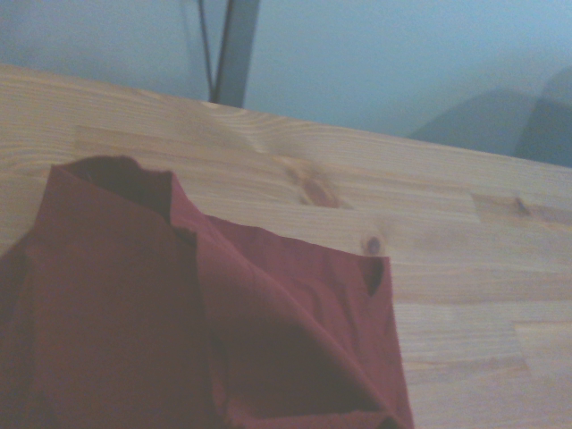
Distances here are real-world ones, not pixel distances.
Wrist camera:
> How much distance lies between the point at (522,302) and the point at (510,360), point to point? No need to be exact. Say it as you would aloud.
Six centimetres.
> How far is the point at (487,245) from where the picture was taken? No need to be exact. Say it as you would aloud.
Forty-nine centimetres.
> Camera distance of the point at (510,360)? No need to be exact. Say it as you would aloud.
Forty-three centimetres.
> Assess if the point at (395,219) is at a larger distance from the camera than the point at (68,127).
Yep.
